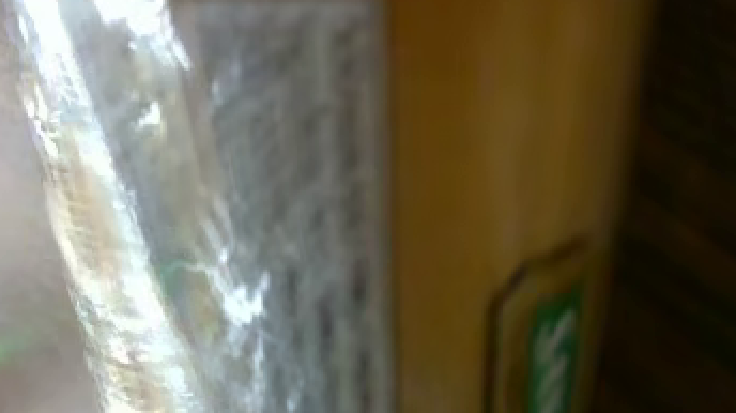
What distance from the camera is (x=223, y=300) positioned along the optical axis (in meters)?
0.072

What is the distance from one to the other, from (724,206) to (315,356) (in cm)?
4.3

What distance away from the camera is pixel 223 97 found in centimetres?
6.3

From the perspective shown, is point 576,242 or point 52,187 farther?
point 52,187

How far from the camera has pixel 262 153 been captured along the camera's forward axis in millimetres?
63

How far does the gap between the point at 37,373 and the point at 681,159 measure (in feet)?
0.687

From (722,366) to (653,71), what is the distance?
3.3cm

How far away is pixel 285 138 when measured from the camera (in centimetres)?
6.1

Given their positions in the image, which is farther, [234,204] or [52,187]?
[52,187]

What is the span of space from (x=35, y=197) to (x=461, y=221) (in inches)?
5.75

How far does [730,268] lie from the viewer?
0.071 meters

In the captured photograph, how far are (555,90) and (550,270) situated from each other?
0.69 inches

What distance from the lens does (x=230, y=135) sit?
0.064 m

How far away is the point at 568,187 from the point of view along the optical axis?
0.066 meters

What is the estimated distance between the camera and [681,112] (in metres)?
0.069

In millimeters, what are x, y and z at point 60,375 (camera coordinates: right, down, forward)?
(-92, 51, 204)

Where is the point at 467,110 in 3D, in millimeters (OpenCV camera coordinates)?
(8, -8, 59)

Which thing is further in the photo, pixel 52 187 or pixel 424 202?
pixel 52 187

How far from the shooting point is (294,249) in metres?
0.065

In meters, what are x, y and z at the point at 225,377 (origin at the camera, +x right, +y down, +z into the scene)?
(-0.016, 0.019, 0.075)
